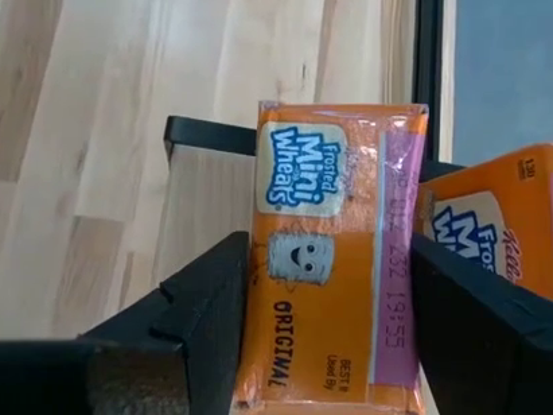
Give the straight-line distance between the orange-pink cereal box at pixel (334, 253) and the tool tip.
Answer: 1.7 cm.
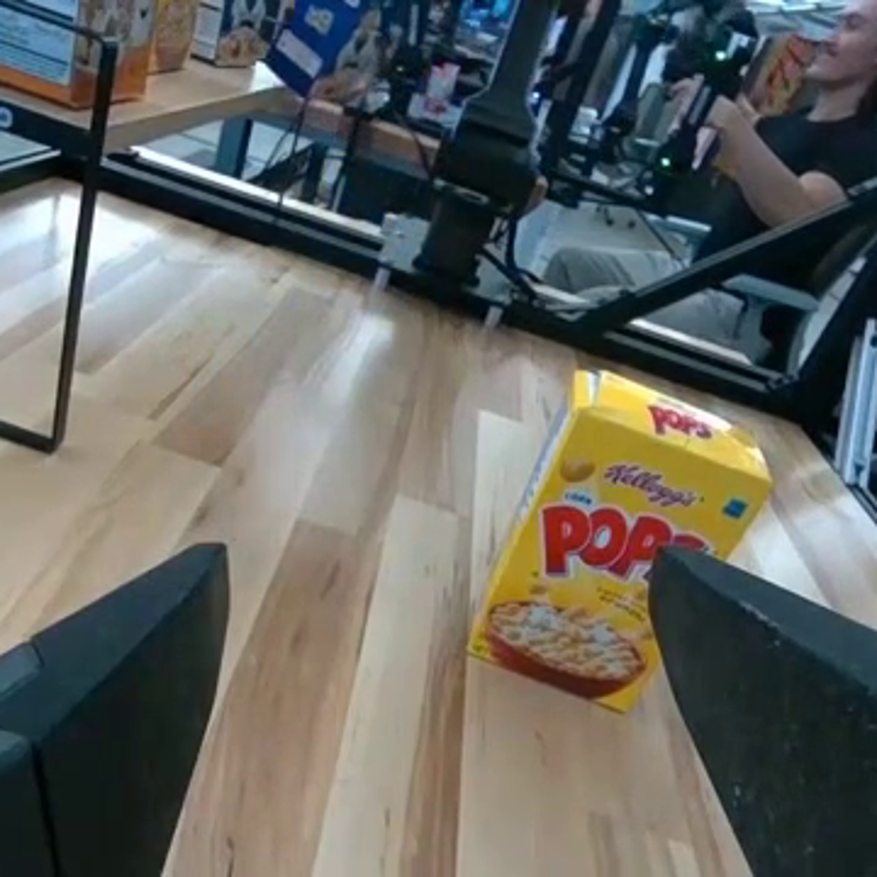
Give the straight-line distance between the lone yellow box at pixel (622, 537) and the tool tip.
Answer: 20.5 cm.
